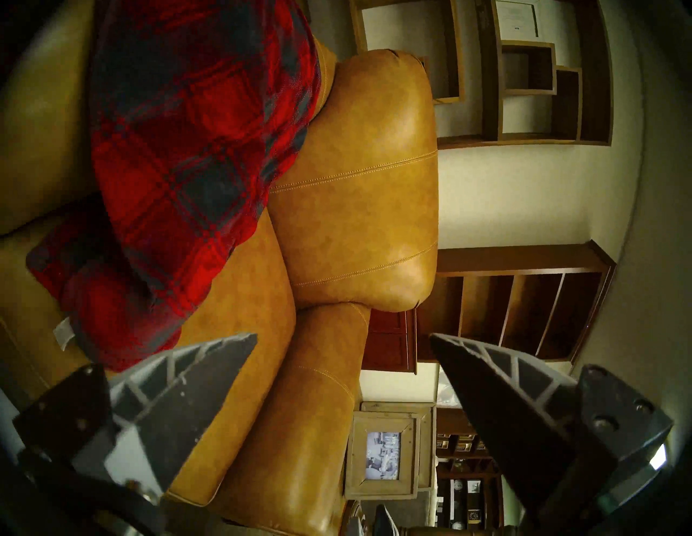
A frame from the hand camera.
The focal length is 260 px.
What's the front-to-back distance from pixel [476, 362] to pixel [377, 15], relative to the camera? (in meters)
1.152 m
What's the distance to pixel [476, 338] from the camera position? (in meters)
2.210 m
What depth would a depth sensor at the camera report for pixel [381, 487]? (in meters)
0.800 m
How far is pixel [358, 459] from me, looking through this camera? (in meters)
0.816 m
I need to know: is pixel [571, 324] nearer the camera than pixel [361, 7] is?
No
